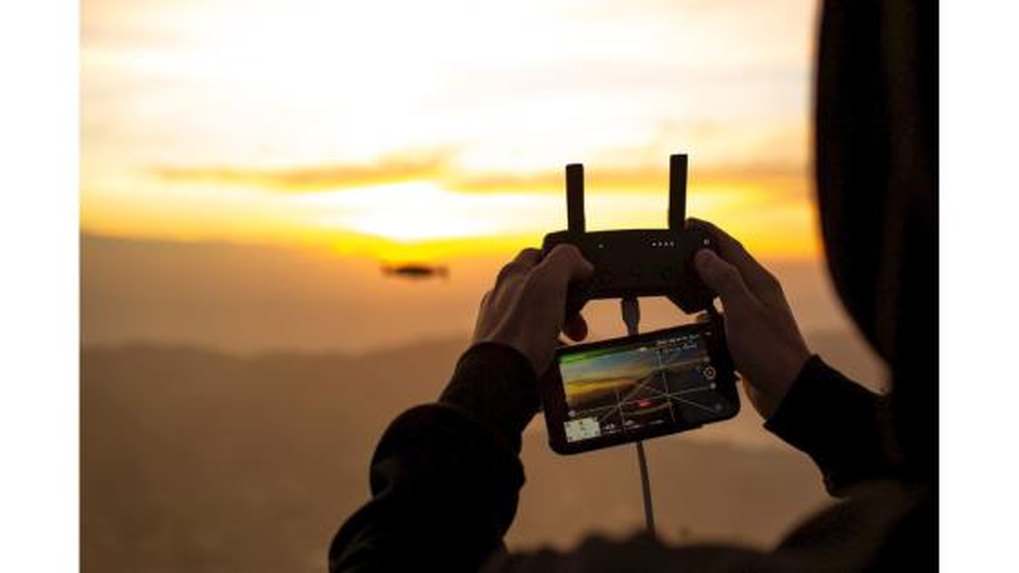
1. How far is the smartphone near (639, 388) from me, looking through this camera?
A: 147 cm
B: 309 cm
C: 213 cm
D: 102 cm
A
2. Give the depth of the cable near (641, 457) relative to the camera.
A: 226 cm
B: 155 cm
B
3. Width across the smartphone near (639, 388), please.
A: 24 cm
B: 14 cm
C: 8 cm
C
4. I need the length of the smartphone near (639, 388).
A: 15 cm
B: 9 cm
A
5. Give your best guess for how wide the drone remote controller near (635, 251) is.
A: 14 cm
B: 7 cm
A
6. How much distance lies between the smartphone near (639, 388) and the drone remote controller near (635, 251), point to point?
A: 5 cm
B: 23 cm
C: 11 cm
C
